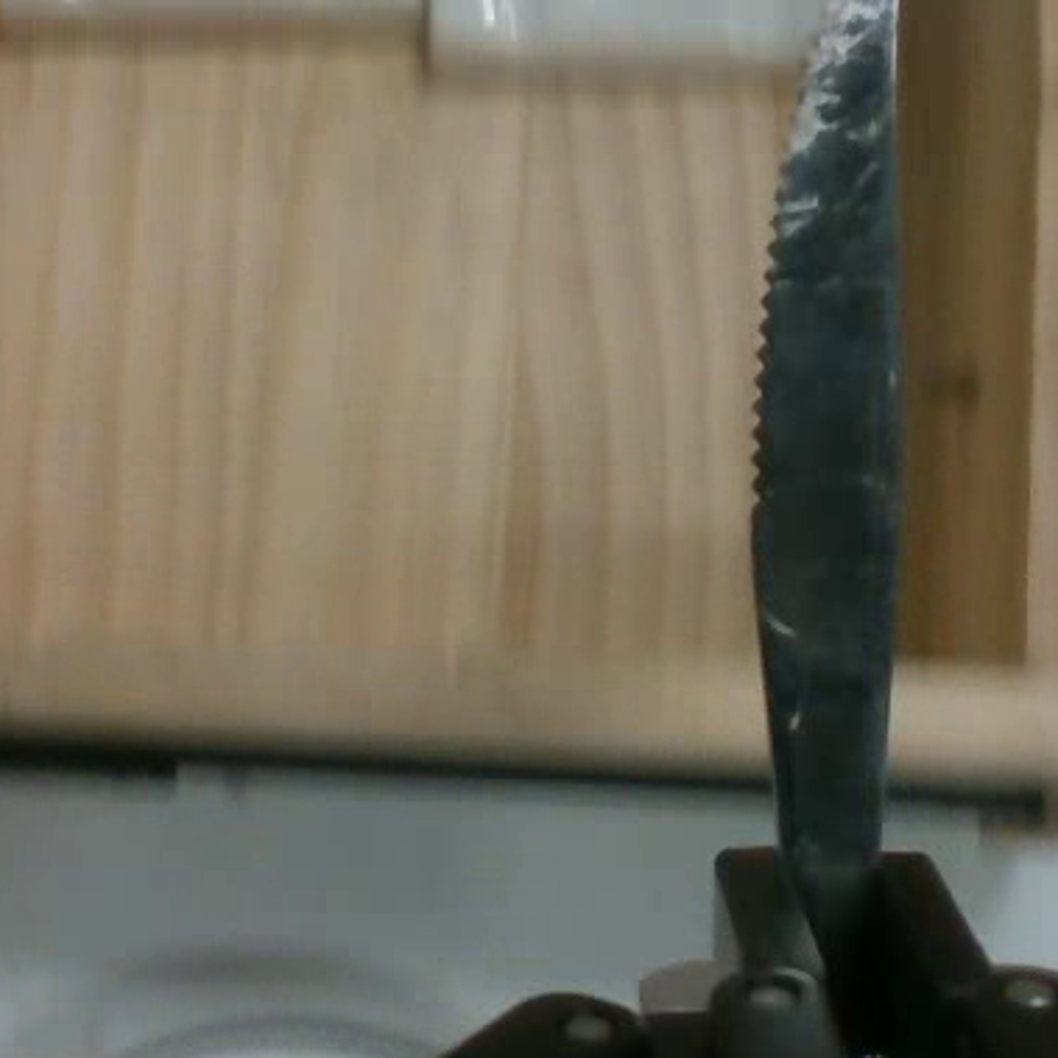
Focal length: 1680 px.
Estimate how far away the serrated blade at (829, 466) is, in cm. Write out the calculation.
Actual size ~ 1.4 cm
Edge pixels: (757, 466), (900, 466)
Size in pixels = 900 - 757 = 143 px
Distance = focal length * actual size / size in pixels = 1680 * 1.4 / 143 = 16.4 cm
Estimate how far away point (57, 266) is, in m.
0.423
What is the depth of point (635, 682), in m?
0.324
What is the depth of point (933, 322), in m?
0.392
